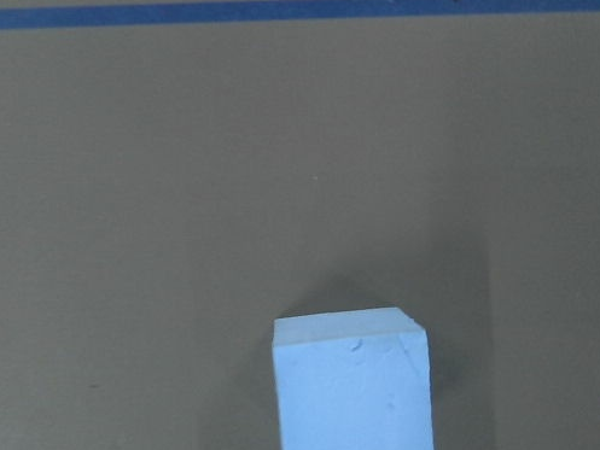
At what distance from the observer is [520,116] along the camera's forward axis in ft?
0.93

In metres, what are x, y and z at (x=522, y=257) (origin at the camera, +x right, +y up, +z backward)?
(0.112, -0.017, -0.284)

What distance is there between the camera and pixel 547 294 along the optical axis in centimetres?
28.5

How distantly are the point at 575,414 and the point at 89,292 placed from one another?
0.834 feet

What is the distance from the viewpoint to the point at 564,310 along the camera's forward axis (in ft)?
0.94

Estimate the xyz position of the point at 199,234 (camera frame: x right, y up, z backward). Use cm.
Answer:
(-5.0, -0.5, -27.8)

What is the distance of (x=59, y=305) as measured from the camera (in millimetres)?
276

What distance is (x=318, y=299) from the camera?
28.1cm

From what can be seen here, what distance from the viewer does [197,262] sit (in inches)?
10.94

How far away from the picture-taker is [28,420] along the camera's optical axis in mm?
276

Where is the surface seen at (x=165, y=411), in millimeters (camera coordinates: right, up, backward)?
(-68, -95, -279)

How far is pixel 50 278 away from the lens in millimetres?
275

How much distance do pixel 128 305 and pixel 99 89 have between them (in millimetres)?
107

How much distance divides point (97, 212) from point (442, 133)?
0.576 ft

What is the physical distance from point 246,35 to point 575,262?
0.654 feet

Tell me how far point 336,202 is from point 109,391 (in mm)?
149

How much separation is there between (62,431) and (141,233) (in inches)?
4.27

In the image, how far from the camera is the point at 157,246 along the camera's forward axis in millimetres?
277
